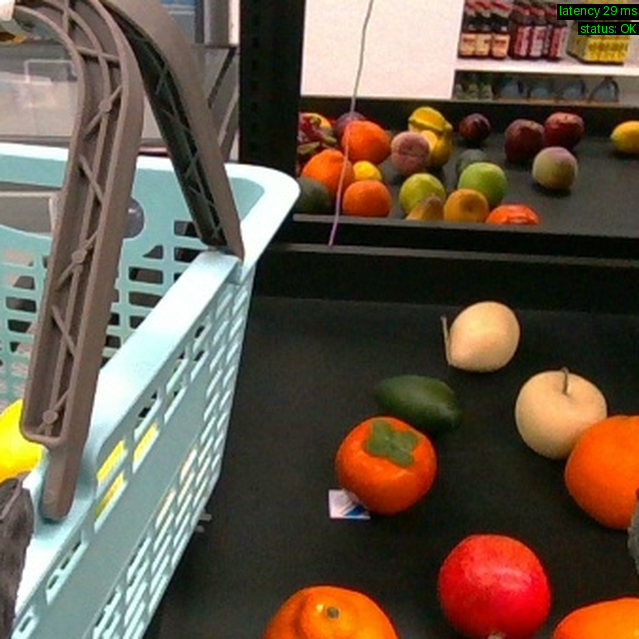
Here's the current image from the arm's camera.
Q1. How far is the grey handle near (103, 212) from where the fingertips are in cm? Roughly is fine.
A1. 11

